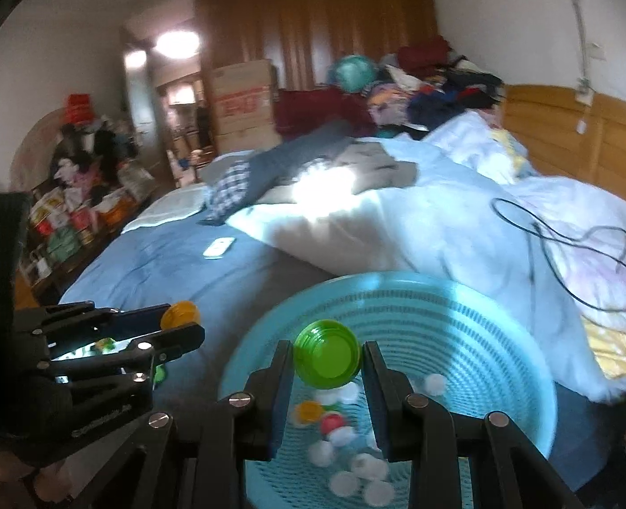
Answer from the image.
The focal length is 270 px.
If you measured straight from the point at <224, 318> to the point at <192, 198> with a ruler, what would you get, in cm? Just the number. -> 84.4
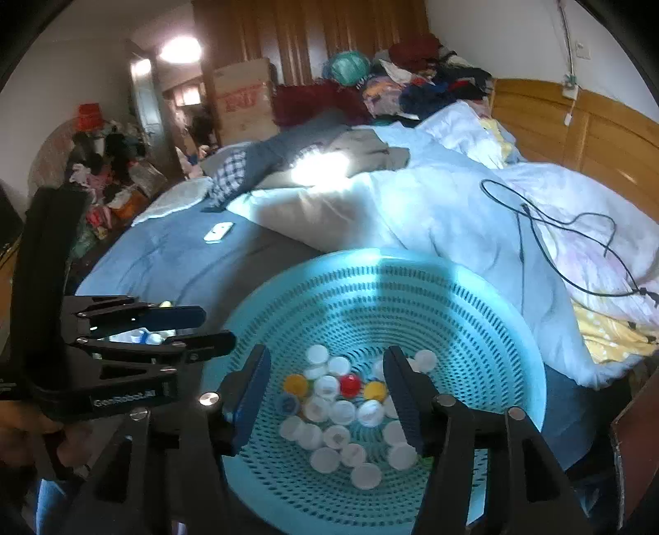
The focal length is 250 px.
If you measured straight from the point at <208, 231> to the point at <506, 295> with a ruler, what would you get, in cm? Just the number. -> 76.8
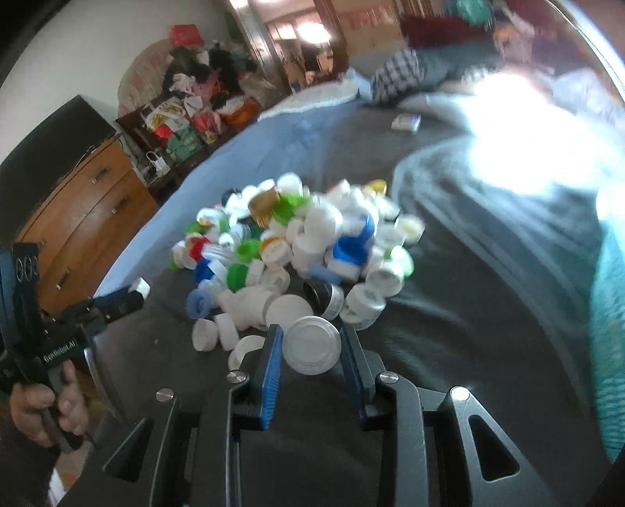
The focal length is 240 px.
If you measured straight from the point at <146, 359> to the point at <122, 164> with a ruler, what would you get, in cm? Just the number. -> 104.8
